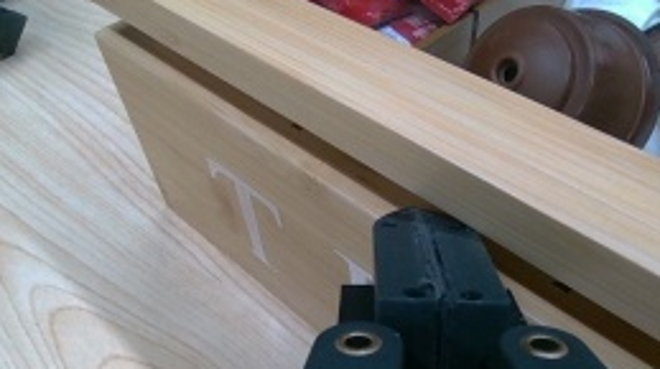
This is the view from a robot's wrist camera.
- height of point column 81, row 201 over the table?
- 0.0 cm
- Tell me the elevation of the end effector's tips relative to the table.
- 6.7 cm
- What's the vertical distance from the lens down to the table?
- 15.7 cm
